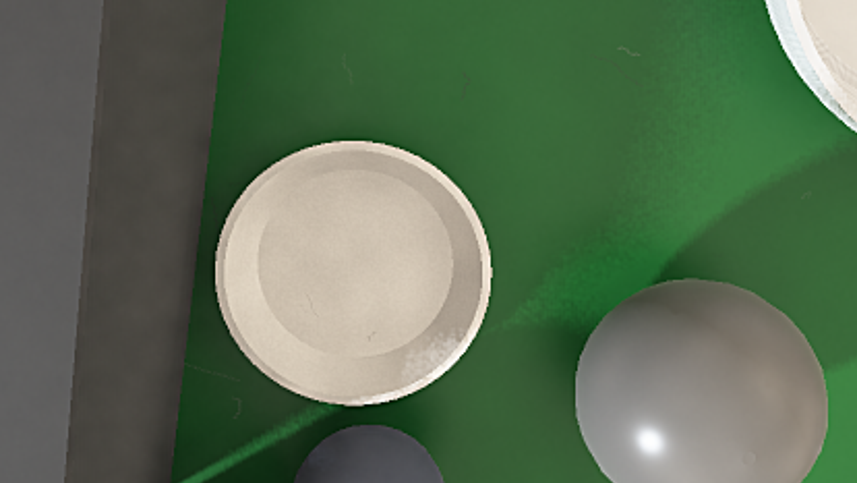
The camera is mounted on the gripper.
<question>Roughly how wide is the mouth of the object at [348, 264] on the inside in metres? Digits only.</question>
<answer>0.063</answer>
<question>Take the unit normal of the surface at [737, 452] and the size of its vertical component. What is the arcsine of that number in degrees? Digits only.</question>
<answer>83</answer>
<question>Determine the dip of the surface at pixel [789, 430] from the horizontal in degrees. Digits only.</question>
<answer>22</answer>
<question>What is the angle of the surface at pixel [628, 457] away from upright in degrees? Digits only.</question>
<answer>39</answer>
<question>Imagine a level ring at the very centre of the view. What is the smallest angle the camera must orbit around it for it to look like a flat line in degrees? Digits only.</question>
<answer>75</answer>
